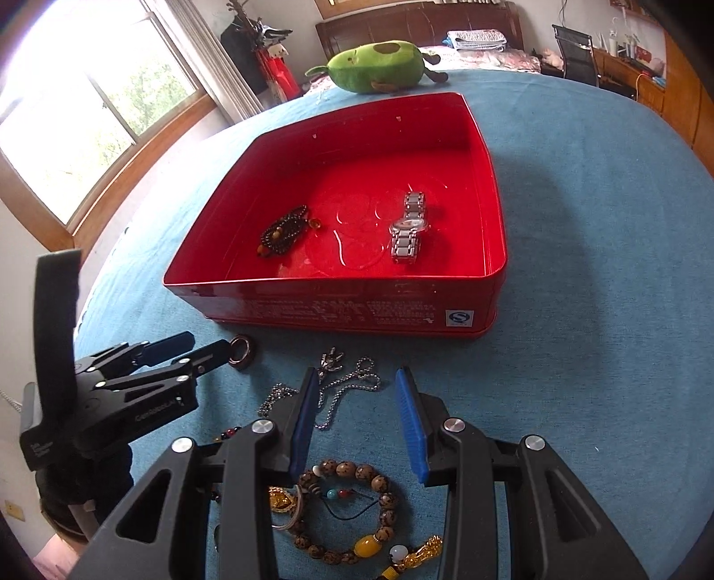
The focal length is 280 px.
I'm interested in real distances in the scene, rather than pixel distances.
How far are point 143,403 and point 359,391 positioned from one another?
0.129m

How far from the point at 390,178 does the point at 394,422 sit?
23.0 cm

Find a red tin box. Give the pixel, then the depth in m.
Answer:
(357, 307), 0.151 m

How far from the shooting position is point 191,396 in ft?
0.410

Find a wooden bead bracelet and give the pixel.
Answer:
(352, 512)

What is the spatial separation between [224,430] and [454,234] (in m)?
0.241

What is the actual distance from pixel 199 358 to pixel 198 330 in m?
0.094

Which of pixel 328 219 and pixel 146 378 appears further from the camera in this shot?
pixel 328 219

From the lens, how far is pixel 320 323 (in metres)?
0.183

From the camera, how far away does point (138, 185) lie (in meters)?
1.074

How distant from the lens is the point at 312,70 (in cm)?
39.0

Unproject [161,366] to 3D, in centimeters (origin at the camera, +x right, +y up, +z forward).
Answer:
(-20.0, -6.3, 22.6)

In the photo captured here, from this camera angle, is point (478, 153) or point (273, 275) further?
point (273, 275)

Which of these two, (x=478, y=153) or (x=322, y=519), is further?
(x=478, y=153)

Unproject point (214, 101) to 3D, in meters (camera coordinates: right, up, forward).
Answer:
(-1.025, 1.478, 1.380)

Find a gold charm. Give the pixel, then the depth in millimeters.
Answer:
[280,499], 146 millimeters

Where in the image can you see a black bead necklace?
[283, 234]

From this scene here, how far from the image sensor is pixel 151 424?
0.329 ft

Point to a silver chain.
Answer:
(348, 383)

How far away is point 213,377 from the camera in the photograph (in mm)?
212

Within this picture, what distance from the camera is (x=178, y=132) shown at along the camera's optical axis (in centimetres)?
122.9

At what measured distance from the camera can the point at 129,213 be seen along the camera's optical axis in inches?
41.55

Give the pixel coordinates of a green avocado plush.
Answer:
(379, 67)
